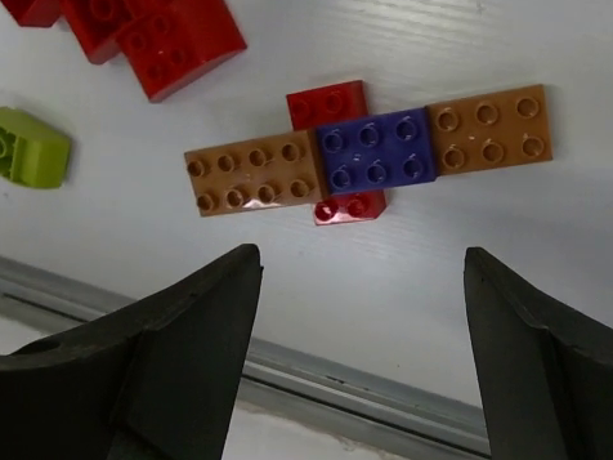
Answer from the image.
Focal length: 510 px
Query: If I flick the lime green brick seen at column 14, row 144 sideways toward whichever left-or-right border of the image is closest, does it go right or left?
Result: left
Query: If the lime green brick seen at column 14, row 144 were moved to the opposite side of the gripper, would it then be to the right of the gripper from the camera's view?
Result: yes
